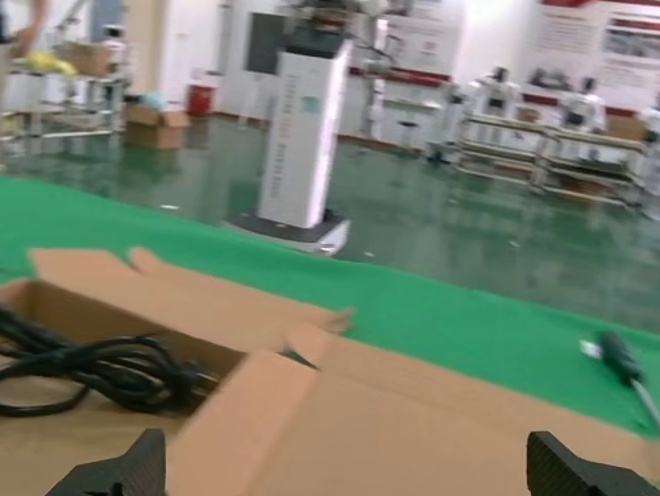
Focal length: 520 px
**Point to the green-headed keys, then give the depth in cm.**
Can't see any green-headed keys

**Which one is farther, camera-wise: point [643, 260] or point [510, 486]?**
point [643, 260]

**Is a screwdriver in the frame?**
Yes

